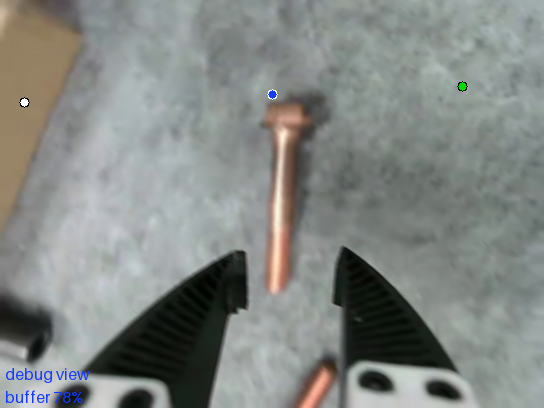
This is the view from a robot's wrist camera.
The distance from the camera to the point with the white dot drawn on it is 0.15 meters.
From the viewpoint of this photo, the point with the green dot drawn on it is 0.14 meters away.
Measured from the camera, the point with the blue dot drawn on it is 0.15 meters away.
